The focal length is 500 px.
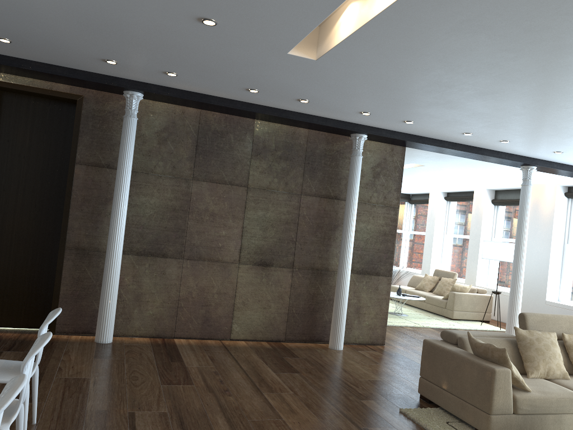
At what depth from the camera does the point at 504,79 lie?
13.9ft

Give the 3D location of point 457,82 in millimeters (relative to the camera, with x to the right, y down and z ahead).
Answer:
(1530, -1184, 4441)

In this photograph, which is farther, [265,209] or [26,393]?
[265,209]

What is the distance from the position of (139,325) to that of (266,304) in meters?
1.63

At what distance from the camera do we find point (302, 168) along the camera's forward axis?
6733mm

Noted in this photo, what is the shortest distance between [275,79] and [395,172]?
289cm

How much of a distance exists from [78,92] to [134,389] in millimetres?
3494

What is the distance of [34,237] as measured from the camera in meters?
5.89

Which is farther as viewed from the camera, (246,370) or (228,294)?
(228,294)

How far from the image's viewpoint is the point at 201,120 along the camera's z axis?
6281 millimetres

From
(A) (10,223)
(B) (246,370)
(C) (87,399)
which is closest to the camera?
(C) (87,399)

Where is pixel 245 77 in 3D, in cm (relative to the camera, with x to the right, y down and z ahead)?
(-42, -139, 501)

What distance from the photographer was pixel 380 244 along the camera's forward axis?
7131 mm

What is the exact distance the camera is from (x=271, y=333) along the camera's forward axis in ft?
21.7

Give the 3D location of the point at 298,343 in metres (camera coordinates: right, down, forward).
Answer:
(0.16, 1.74, 6.71)

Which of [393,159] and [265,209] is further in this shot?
[393,159]

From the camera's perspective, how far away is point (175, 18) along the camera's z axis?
370 cm

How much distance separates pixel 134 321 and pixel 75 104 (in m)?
2.72

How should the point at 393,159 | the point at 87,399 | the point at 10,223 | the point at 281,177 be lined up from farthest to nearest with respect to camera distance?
the point at 393,159 > the point at 281,177 > the point at 10,223 > the point at 87,399

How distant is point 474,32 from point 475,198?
9474 mm

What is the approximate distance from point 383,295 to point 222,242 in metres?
2.49

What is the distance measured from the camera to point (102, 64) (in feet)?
16.8

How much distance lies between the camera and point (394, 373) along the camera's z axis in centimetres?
576
